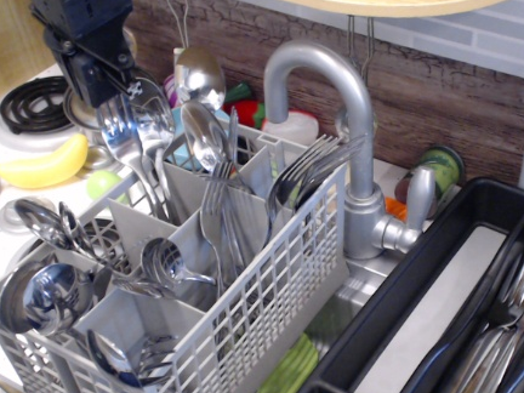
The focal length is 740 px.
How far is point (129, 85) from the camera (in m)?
0.468
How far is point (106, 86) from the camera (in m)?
0.507
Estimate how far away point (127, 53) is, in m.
0.456
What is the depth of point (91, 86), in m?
0.485
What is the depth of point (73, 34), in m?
0.455
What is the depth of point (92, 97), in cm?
49.8
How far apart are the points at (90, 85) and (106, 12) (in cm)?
4.9
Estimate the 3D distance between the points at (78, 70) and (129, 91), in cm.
4.1
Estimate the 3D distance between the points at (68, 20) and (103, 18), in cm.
2.5
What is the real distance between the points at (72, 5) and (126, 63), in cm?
4.4
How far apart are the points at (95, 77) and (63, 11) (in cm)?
5.0
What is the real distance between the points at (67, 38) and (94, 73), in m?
0.026
